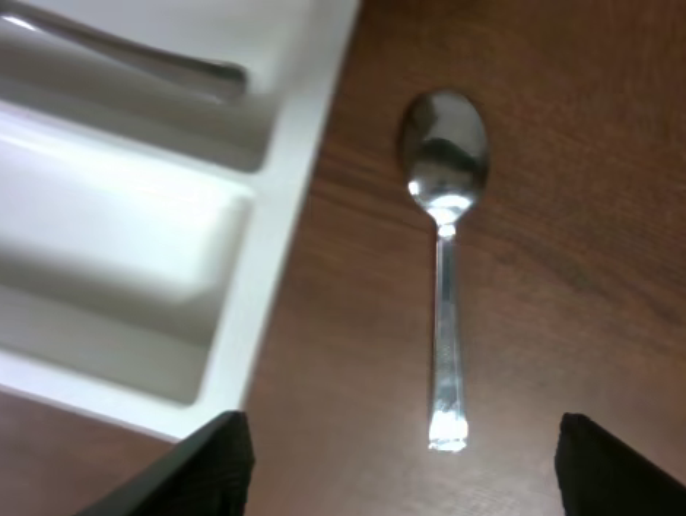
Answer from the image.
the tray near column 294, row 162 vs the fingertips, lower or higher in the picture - Higher
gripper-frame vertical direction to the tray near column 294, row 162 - Up
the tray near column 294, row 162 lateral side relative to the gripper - Left
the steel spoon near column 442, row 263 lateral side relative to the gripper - Right
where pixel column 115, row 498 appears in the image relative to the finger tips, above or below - Below
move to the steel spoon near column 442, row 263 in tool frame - Right by 2.2 cm, down by 3.2 cm, forward by 15.2 cm
